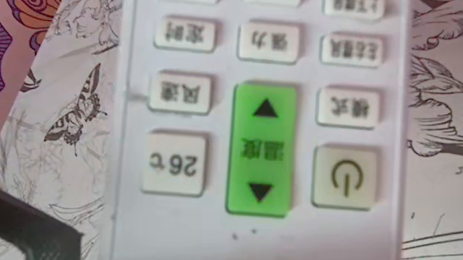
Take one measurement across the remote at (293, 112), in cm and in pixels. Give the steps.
Actual size: about 5.1 cm
Opposite edges: (116, 101), (404, 120)
Size in pixels = sqrt((404 - 116)^2 + (120 - 101)^2) = 289 px
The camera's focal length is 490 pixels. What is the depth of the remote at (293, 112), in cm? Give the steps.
Distance = focal length * actual size / size in pixels = 490 * 5.1 / 289 = 8.6 cm
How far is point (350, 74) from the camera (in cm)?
8.6
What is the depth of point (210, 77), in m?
0.087
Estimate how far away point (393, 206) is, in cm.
8.4
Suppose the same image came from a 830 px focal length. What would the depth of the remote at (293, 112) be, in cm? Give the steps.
Distance = focal length * actual size / size in pixels = 830 * 5.1 / 289 = 14.6 cm
